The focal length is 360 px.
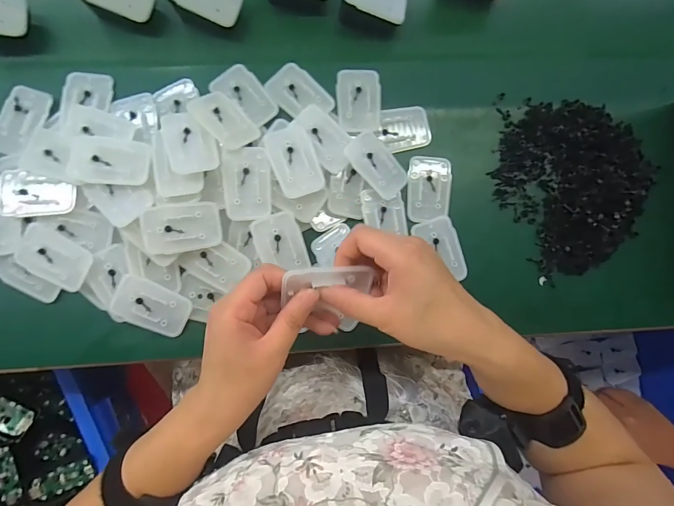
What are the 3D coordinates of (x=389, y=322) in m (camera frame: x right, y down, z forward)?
(0.036, 0.047, 0.246)

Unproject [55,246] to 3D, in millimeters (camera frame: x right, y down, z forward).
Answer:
(-262, -6, 336)

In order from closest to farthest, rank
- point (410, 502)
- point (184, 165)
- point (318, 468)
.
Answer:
point (410, 502), point (318, 468), point (184, 165)

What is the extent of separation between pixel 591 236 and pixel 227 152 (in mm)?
380

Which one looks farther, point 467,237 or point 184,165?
point 467,237

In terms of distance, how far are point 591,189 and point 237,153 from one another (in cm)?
36.9

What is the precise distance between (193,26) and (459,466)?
465 mm

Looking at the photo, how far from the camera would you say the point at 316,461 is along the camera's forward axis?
0.221m

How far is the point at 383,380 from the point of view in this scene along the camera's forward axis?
35.4 cm

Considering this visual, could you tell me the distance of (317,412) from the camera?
13.52 inches

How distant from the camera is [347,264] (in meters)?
0.271

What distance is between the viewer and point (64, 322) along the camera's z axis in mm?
351

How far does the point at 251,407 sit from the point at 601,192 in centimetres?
40.3

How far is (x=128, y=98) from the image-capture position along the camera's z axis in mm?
362

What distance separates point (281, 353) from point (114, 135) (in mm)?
267

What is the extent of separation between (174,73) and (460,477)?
16.79 inches

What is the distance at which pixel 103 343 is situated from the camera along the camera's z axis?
354 mm

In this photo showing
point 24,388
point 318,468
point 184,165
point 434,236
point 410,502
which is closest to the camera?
point 410,502

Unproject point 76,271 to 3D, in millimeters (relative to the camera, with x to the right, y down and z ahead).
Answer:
(-244, 18, 339)

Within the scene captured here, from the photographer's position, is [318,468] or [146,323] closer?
[318,468]

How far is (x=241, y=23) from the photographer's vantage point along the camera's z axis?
0.394 m

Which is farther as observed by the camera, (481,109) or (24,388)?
(24,388)

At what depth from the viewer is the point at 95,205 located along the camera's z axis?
33.9cm
